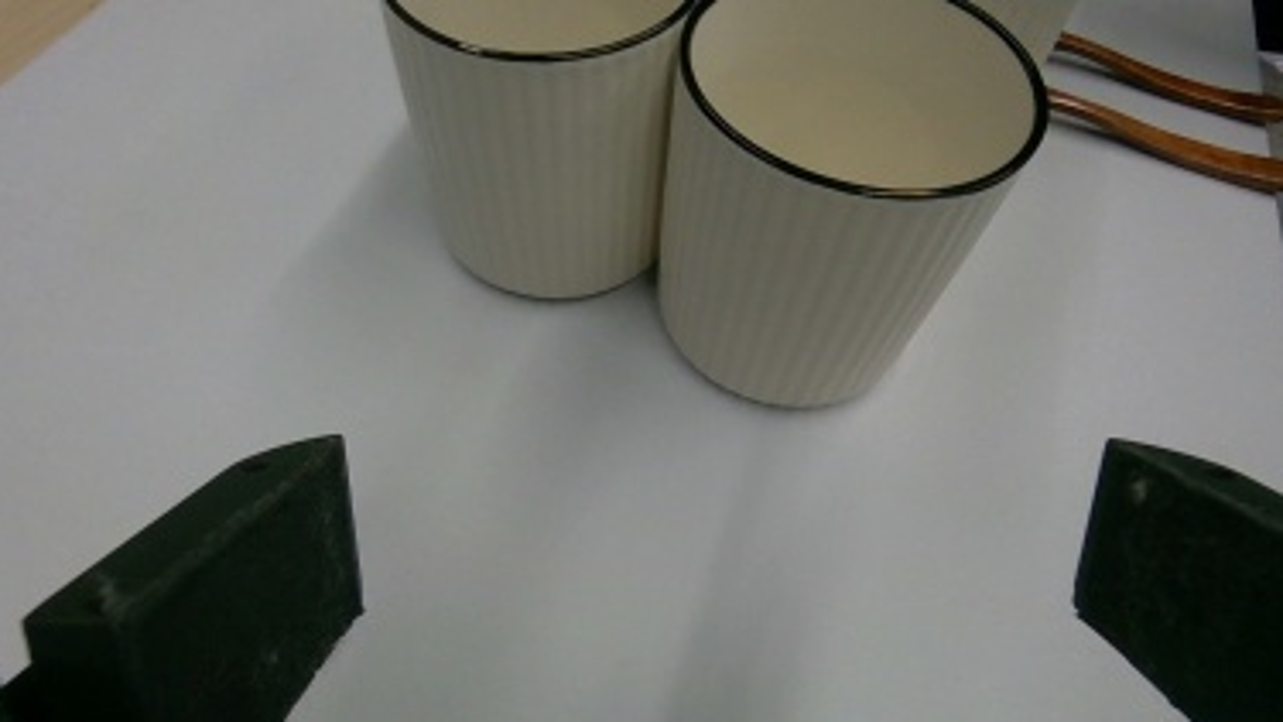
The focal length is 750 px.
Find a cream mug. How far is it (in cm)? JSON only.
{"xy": [860, 121], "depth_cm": 23.0}
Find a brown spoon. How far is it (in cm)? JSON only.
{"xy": [1247, 107], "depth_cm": 32.8}
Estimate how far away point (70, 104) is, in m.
0.292
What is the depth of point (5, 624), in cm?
19.3
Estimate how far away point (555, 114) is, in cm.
18.4
